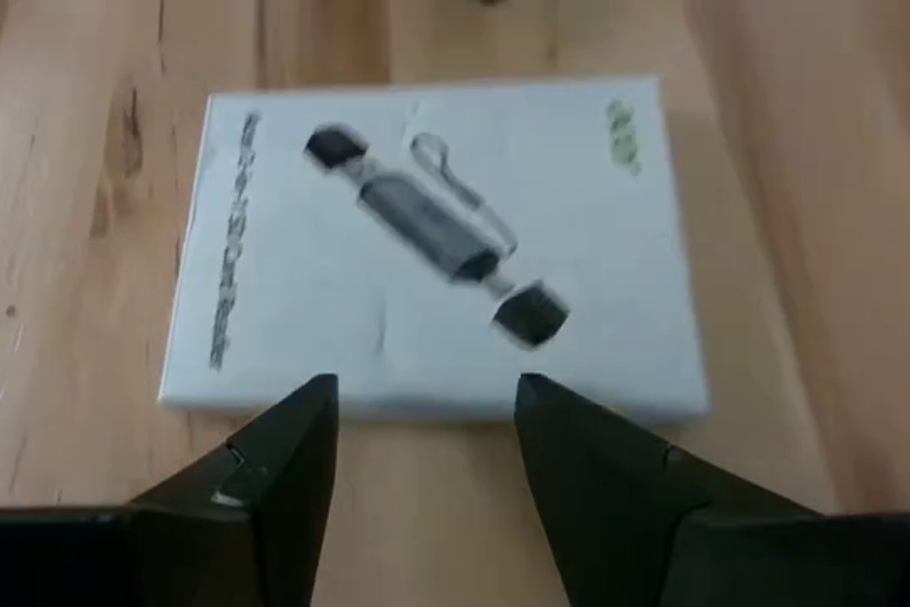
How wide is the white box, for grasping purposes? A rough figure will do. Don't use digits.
eight centimetres
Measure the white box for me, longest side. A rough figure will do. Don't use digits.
eleven centimetres
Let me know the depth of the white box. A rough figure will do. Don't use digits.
twelve centimetres
